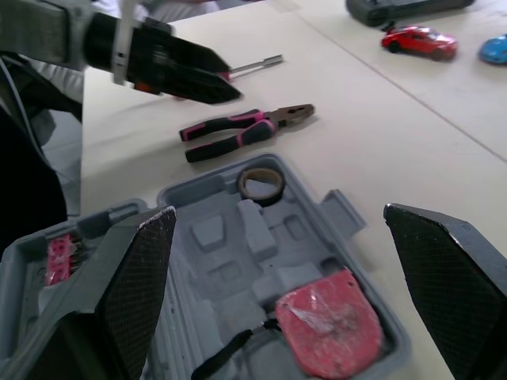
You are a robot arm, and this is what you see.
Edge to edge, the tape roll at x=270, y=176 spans 0.044 metres.
